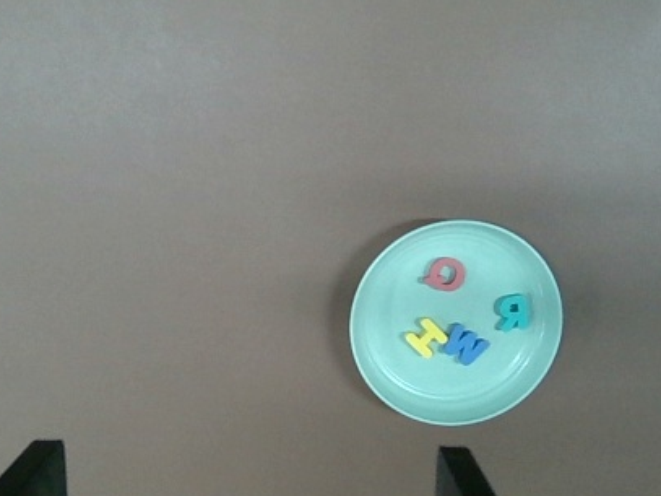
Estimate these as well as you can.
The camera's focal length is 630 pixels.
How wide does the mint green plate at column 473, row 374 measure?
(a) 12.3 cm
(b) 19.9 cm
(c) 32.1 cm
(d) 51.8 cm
b
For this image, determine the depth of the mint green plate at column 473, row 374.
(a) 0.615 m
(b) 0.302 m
a
